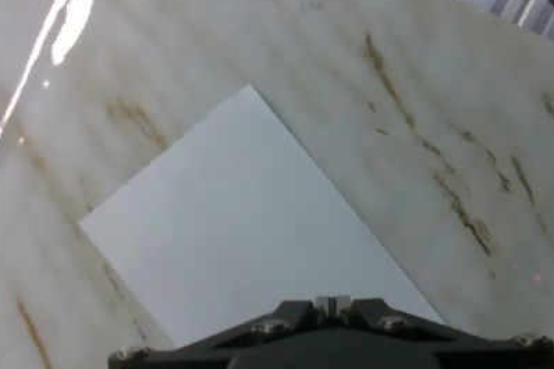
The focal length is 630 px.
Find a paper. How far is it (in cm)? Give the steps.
Location: (230, 233)
Edges: (174, 340), (344, 201)
Size in pixels = sqrt((344 - 174)^2 + (340 - 201)^2) = 220 px
Actual size: about 20.6 cm
Distance from the camera = focal length * actual size / size in pixels = 630 * 20.6 / 220 = 59.0 cm
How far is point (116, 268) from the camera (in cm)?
59.1
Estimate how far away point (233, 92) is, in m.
0.58
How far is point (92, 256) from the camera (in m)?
0.59
